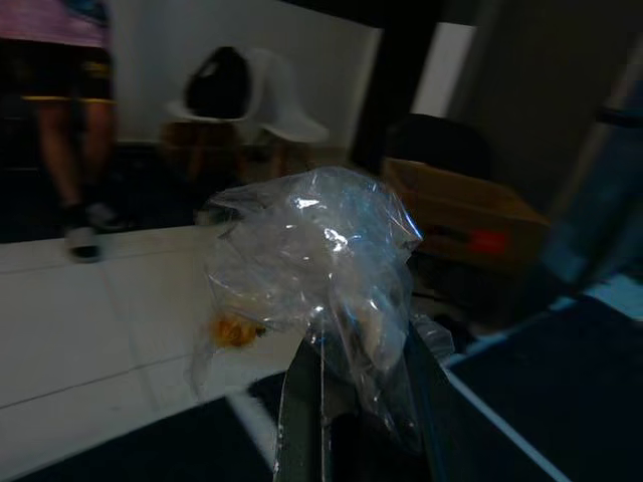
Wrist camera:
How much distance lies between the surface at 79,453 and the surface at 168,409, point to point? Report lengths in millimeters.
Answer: Close to 199 millimeters.
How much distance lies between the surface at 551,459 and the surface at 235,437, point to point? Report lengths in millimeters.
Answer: Close to 848 millimeters.
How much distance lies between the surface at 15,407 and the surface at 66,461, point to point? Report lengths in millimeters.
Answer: Close to 197 millimeters.
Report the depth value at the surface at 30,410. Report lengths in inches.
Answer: 37.5 inches or so.
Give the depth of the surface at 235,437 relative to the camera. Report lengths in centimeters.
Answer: Depth: 99.5 centimeters.
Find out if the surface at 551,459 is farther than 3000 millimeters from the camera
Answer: no
